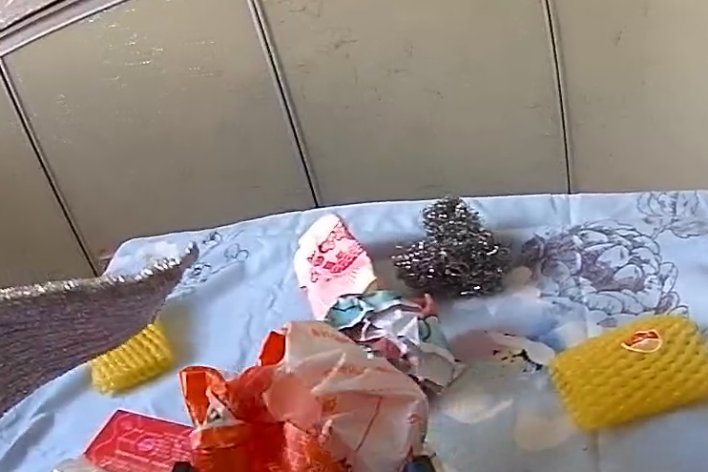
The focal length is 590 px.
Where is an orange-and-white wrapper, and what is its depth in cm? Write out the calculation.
Location: (306, 441)
Endpoints: (194, 424), (409, 458)
Size in the image = √((409 - 194)² + (458 - 424)²) = 218 px
Real size ≈ 4.6 cm
Distance = focal length · real size / size in the image = 590 · 4.6 / 218 = 12.4 cm
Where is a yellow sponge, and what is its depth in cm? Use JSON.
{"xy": [645, 368], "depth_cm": 23.3}
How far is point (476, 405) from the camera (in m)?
0.279
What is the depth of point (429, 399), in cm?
29.1
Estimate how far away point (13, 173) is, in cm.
85.3
